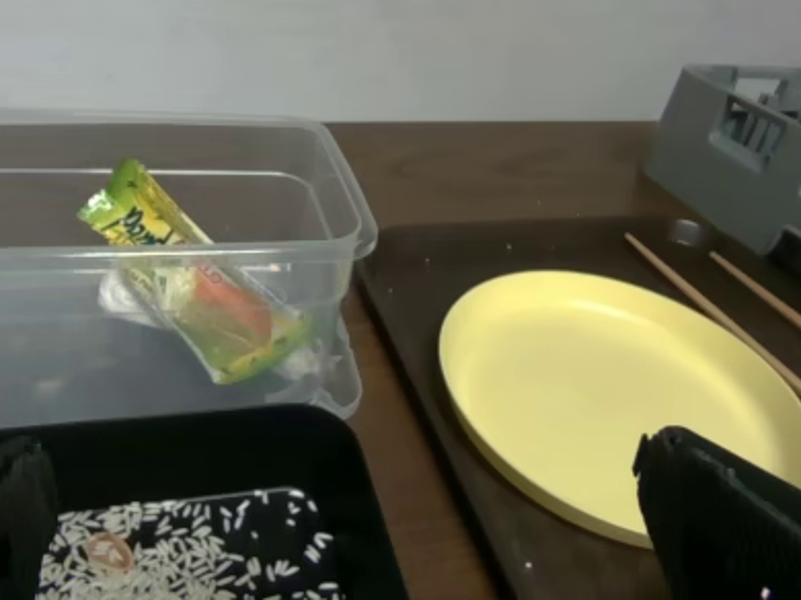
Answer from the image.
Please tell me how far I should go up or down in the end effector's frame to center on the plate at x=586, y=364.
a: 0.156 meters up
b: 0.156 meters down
b
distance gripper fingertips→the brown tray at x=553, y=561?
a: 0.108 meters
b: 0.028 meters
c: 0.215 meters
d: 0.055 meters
c
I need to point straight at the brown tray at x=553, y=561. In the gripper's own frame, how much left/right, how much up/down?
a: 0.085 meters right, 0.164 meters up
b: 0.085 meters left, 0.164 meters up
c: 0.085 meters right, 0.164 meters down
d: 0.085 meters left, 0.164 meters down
c
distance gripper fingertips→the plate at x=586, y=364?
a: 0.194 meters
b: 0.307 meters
b
